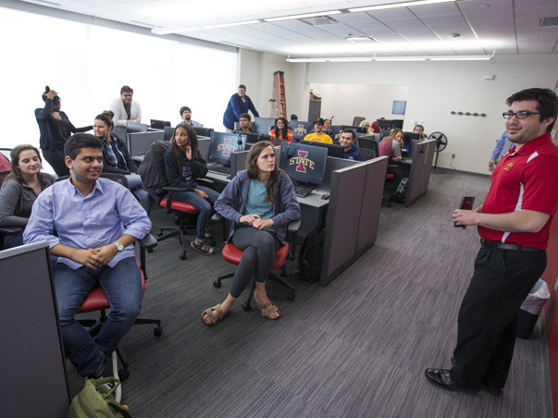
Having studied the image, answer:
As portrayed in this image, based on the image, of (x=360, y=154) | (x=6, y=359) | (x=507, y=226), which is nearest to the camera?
(x=6, y=359)

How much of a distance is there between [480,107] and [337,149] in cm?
684

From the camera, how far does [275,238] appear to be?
2.39 m

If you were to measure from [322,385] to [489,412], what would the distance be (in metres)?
0.86

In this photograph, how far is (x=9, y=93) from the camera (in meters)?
5.33

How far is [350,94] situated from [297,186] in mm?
10511

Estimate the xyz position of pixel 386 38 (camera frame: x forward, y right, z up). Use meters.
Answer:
(6.36, 1.99, 3.16)

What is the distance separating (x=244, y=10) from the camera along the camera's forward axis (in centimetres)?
518

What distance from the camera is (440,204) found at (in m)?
5.59

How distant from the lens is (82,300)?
5.22ft

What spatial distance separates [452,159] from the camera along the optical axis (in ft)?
28.8

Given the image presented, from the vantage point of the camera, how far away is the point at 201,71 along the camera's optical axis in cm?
843

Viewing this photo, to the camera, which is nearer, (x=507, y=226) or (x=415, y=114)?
(x=507, y=226)

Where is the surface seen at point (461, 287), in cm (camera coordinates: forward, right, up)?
(301, 159, -68)

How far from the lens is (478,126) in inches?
329

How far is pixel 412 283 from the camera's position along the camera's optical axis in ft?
9.93

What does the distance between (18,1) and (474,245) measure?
7318 millimetres

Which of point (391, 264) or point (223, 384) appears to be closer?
point (223, 384)

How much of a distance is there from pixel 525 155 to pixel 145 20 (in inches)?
259

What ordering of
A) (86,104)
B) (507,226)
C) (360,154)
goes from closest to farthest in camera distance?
(507,226)
(360,154)
(86,104)

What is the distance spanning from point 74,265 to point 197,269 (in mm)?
1353

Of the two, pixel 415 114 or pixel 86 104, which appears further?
pixel 415 114

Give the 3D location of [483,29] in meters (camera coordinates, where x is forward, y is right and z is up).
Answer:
(5.19, 3.07, 2.71)
